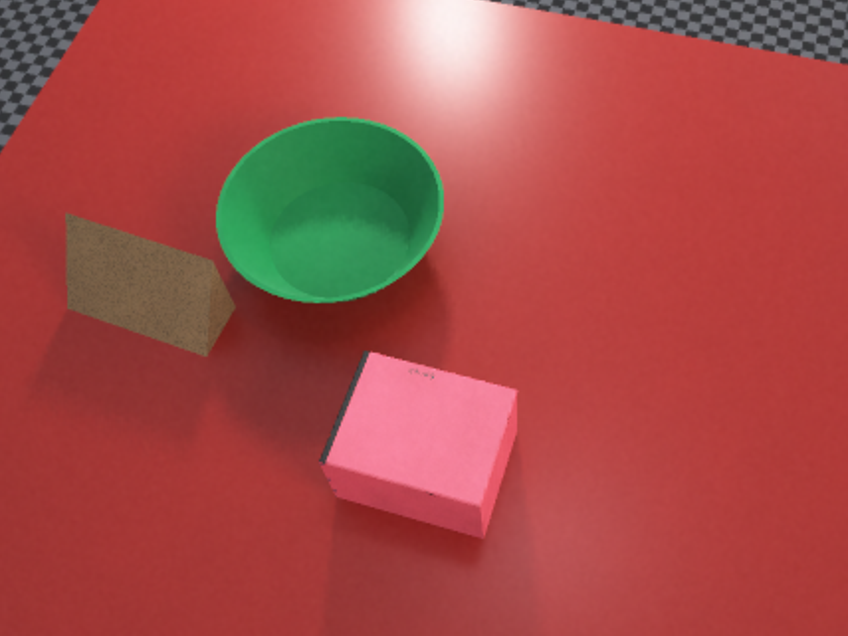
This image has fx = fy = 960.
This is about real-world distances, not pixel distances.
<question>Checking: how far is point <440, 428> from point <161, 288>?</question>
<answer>0.170 m</answer>
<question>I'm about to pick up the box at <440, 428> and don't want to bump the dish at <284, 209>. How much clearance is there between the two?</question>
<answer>0.036 m</answer>
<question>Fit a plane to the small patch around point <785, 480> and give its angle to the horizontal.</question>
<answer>0 deg</answer>
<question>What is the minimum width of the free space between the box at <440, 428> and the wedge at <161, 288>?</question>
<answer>0.090 m</answer>
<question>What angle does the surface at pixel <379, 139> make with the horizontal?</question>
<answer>58 deg</answer>
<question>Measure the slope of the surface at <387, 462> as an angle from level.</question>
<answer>0 deg</answer>
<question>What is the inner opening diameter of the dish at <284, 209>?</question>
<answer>0.112 m</answer>
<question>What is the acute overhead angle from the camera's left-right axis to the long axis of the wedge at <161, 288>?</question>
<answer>23 deg</answer>
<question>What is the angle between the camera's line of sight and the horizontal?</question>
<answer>60 deg</answer>
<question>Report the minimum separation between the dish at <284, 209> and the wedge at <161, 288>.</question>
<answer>0.008 m</answer>
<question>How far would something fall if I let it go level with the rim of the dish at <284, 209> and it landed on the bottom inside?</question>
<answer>0.030 m</answer>
